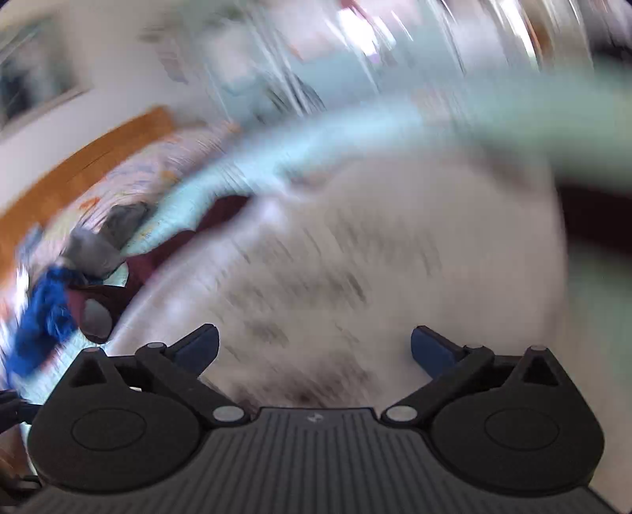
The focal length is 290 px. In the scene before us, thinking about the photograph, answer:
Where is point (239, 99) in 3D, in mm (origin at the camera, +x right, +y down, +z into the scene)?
(-693, -1440, 2344)

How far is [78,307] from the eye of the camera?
0.996 feet

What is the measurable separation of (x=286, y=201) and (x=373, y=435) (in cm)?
31.7

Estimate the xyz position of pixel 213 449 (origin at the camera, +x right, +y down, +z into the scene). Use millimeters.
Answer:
(-20, 38, 48)

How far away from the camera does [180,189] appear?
1108 millimetres

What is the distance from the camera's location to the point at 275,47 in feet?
6.454

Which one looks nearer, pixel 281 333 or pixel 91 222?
pixel 281 333

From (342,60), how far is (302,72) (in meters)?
0.352

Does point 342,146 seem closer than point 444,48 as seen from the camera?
Yes

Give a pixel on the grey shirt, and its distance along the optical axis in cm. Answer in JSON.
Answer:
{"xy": [355, 257], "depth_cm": 23.9}

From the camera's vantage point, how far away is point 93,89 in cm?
132.4

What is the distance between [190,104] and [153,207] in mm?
1679

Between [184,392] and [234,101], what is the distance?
282.6cm

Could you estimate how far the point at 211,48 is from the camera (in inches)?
80.24

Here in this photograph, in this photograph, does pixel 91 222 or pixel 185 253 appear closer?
pixel 185 253

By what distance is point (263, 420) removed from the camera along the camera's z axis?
56 mm

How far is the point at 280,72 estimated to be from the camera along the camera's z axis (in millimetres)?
2116

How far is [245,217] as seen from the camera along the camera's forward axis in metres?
0.381
